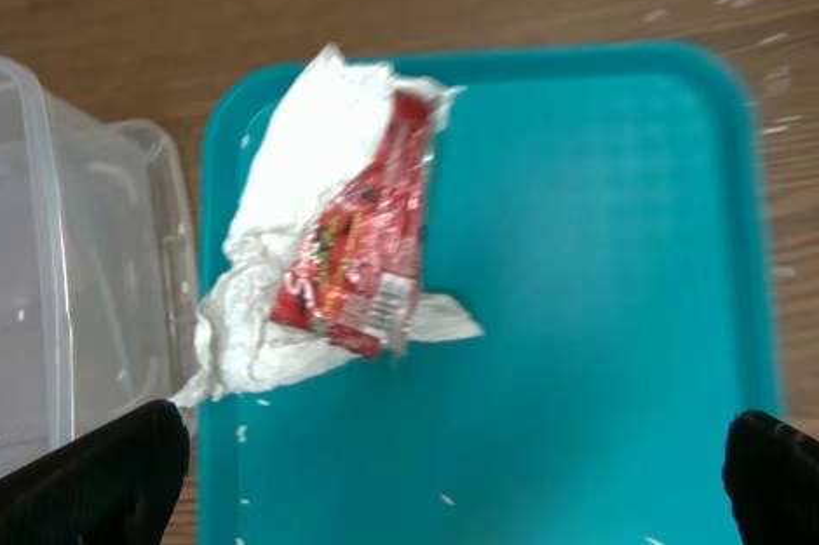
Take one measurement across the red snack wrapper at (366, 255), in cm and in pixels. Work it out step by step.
Physical size ≈ 13.1 cm
Endpoints: (332, 342), (426, 102)
Size in the image = √((426 − 332)² + (342 − 102)²) = 258 px
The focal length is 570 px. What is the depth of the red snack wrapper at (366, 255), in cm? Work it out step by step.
Depth = focal length × physical size / size in the image = 570 × 13.1 / 258 = 28.9 cm
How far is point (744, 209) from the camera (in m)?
0.299
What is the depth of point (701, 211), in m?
0.310
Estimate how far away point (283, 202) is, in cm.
31.0
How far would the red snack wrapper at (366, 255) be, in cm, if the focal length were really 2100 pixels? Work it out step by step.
Depth = focal length × physical size / size in the image = 2100 × 13.1 / 258 = 106.6 cm
